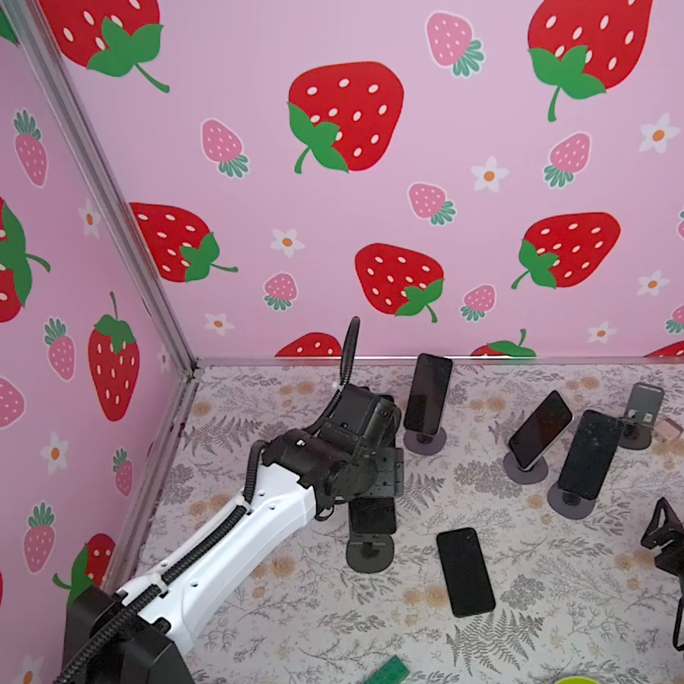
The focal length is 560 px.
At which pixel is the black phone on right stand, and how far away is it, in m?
(591, 451), 0.938 m
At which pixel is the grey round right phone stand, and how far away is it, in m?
(576, 507), 1.003 m
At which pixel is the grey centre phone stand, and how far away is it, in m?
(522, 477), 1.039 m
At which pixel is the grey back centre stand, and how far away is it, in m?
(422, 443), 1.101 m
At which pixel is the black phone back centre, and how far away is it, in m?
(426, 401), 1.133 m
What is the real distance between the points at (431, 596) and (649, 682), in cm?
34.4
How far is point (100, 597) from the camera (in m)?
0.437
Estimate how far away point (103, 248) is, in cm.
97.0
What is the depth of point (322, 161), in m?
0.934
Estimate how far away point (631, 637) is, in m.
0.860
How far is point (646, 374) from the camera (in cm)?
121.5
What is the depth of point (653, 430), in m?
1.083
